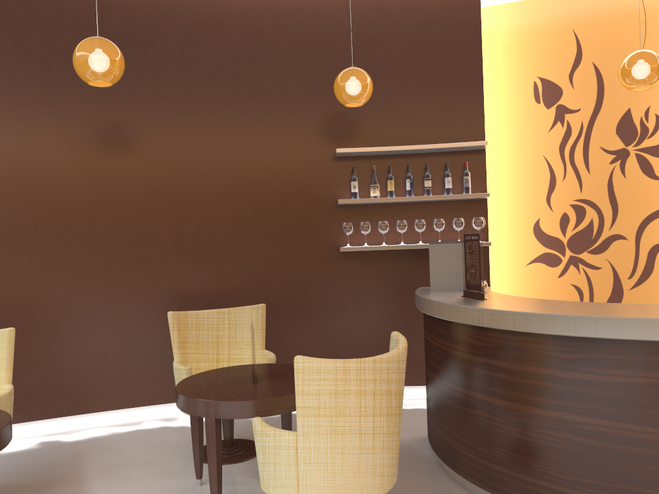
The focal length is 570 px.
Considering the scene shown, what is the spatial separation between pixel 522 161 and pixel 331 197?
80.5 inches

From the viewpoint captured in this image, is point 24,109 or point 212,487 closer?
point 212,487

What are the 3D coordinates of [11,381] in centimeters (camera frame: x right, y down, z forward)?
(-198, 83, 355)

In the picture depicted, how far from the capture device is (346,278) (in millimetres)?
5263

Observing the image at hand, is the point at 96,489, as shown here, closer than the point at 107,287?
Yes

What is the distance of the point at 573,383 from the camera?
8.87ft

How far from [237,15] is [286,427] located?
3588 mm

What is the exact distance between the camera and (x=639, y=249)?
540 centimetres

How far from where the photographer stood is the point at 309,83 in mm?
5218

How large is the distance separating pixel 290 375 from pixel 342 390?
1.12 m

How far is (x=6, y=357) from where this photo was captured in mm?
3541

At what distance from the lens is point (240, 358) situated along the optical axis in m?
4.37

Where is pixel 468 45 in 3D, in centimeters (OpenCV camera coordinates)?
(125, -182, 514)

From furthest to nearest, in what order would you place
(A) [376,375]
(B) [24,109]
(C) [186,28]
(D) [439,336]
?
(C) [186,28]
(B) [24,109]
(D) [439,336]
(A) [376,375]

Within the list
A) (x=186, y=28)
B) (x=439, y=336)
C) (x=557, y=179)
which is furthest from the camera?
(x=557, y=179)

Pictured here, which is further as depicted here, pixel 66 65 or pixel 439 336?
pixel 66 65

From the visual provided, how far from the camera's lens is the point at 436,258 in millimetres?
3969

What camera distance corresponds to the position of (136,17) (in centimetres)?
491

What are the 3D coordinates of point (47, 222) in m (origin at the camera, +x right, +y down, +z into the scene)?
(-2.32, -0.20, 4.68)

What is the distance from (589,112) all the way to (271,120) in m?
3.07

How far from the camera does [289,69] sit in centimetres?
520

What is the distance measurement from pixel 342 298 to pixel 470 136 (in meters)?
1.88

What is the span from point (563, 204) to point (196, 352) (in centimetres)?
377
